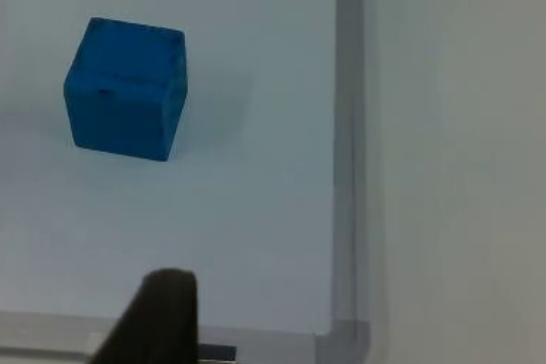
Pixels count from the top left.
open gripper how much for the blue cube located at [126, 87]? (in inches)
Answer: My estimate is 2.5 in.
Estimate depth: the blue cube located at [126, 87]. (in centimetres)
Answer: 42.5 cm from the camera.
